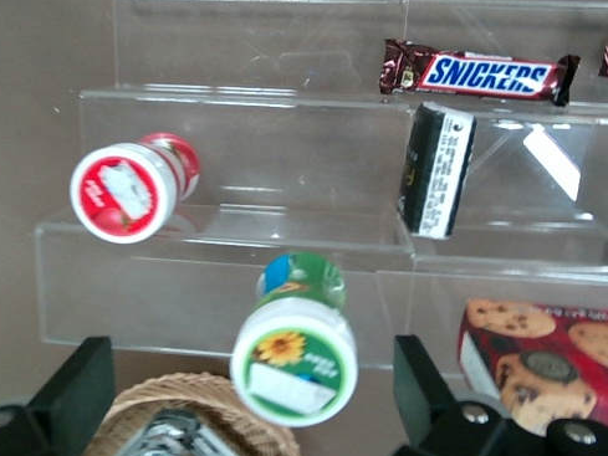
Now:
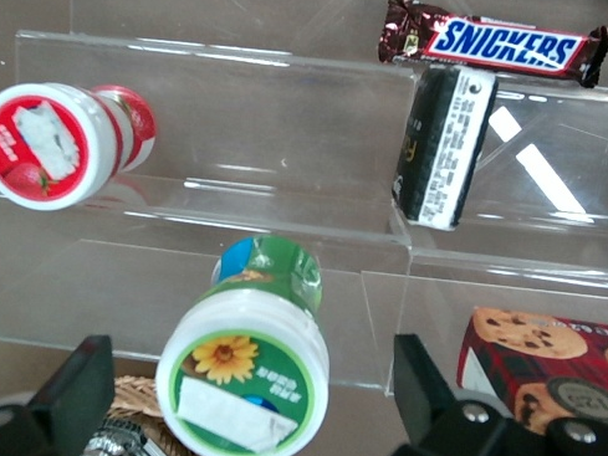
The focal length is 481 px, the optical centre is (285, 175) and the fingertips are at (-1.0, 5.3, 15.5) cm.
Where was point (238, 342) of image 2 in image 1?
[290, 336]
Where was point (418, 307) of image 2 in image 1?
[424, 299]
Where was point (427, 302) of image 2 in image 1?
[430, 294]
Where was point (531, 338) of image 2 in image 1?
[511, 322]
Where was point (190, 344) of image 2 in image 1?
[255, 340]
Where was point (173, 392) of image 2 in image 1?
[244, 375]
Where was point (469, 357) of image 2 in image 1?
[465, 338]
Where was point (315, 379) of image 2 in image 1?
[346, 360]
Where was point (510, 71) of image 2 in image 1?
[492, 96]
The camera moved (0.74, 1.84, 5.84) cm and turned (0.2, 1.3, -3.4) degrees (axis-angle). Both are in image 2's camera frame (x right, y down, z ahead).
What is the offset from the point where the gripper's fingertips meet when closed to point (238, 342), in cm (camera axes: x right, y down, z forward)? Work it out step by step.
Same point in image 1: (290, 336)
Lens distortion: small
Without the rotation = (290, 336) rotated by (-0.2, -1.3, 3.4) degrees = (269, 338)
Shift in x = 269 - 238 = 31 px
Pixels from centre = 269 - 285 = -16 px
Depth = (focal length · move right - pixels from centre · move ahead) / shift = (481 · 0.74 - (-16) · 5.84) / 31 = (355.94 - (-93.44)) / 31 = 449.38 / 31 = 14.5 cm
Right of the camera = (x - centre x) · depth / focal length = (238 - 285) · 14.5 / 481 = -1.4 cm
Down from the camera = (y - centre y) · depth / focal length = (342 - 175) · 14.5 / 481 = 5.0 cm
Offset = (right, down, depth) - fingertips = (-1.4, 5.0, 14.5) - (-1.0, 5.3, 15.5) = (-0.4, -0.3, -1.0) cm
Between the fingers? yes
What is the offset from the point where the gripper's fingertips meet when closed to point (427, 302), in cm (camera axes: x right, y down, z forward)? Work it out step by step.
Same point in image 1: (430, 294)
Lens distortion: small
Without the rotation = (430, 294) rotated by (-0.2, -1.3, 3.4) degrees = (411, 303)
Shift in x = 411 - 427 = -16 px
Pixels from centre = 411 - 285 = 126 px
Depth = (focal length · move right - pixels from centre · move ahead) / shift = (481 · 0.74 - 126 · 5.84) / (-16) = (355.94 - 735.84) / (-16) = -379.9 / (-16) = 23.7 cm
Right of the camera = (x - centre x) · depth / focal length = (427 - 285) · 23.7 / 481 = 7.0 cm
Down from the camera = (y - centre y) · depth / focal length = (302 - 175) · 23.7 / 481 = 6.3 cm
Offset = (right, down, depth) - fingertips = (7.0, 6.3, 23.7) - (-1.0, 5.3, 15.5) = (8.0, 1.0, 8.2) cm
Between the fingers? no
